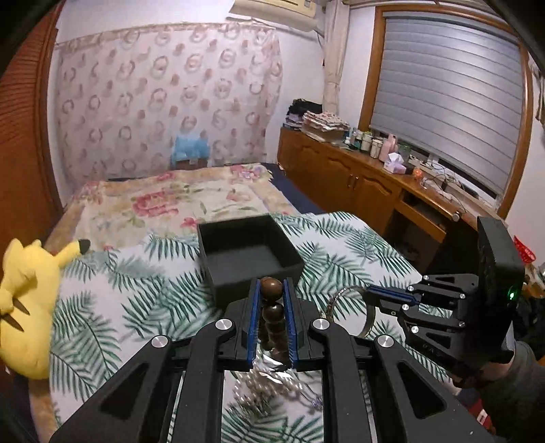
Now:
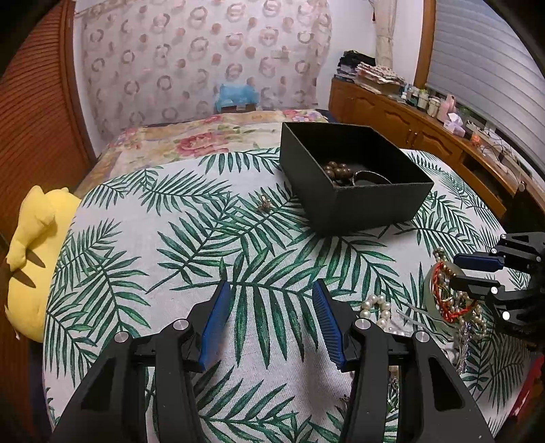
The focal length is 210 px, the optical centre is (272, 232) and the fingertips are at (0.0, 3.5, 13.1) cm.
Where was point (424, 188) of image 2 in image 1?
[294, 270]
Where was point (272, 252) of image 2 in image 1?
[188, 319]
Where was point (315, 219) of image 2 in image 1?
[213, 298]
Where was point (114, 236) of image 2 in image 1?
[93, 304]
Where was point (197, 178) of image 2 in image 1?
[144, 263]
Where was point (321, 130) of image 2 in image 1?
[225, 226]
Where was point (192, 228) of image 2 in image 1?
[141, 302]
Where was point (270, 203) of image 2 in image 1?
[189, 285]
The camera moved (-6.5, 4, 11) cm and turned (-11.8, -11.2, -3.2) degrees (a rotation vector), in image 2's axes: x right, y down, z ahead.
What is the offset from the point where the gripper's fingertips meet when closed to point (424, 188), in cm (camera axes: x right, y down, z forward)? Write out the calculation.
Match in image 1: (294, 270)
Lens distortion: too large to triangulate
Depth ≈ 16.4 cm
Right of the camera ≈ 15.0 cm
Down from the camera ≈ -4.3 cm
Offset = (right, down, depth) − fingertips = (15.0, -4.3, 16.4) − (0.0, 3.5, 13.1) = (15.0, -7.8, 3.3) cm
Between the fingers? no
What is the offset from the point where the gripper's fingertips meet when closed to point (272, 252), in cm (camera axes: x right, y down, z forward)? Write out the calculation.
Match in image 1: (188, 319)
Lens distortion: too large to triangulate
Depth ≈ 17.0 cm
Right of the camera = (x − centre x) × depth ÷ focal length = (272 − 272) × 17.0 ÷ 210 = 0.0 cm
Down from the camera = (y − centre y) × depth ÷ focal length = (252 − 232) × 17.0 ÷ 210 = 1.6 cm
Offset = (right, down, depth) − fingertips = (0.0, 1.6, 17.0) − (0.0, 3.5, 13.1) = (0.0, -1.9, 3.9) cm
Between the fingers? no
